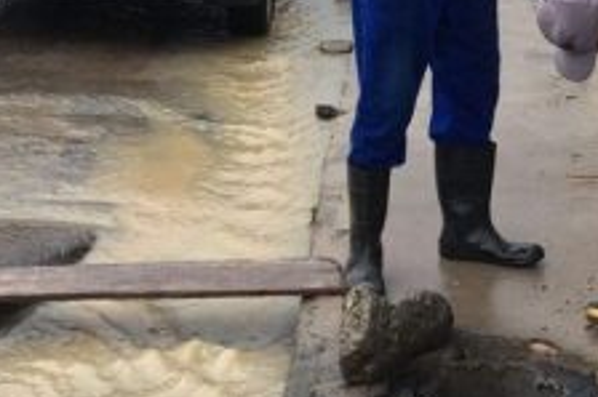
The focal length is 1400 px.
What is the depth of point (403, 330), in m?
3.426
